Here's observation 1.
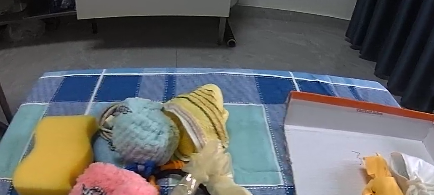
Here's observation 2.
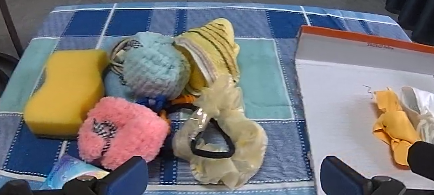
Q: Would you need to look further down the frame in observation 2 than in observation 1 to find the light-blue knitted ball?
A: No.
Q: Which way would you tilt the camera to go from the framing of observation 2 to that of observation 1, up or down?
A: Up.
